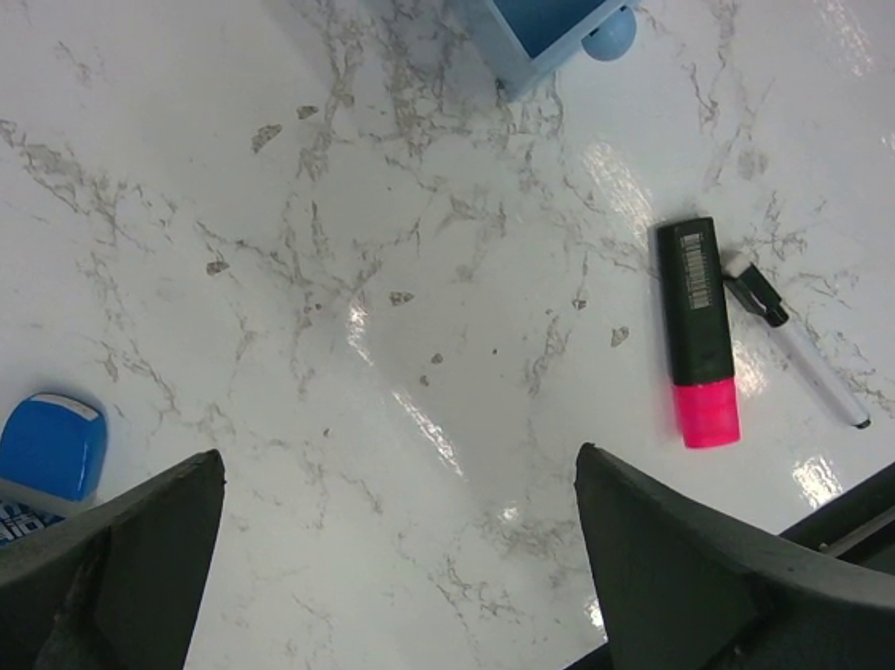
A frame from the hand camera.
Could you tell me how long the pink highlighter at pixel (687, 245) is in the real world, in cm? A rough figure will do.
Probably 10 cm.
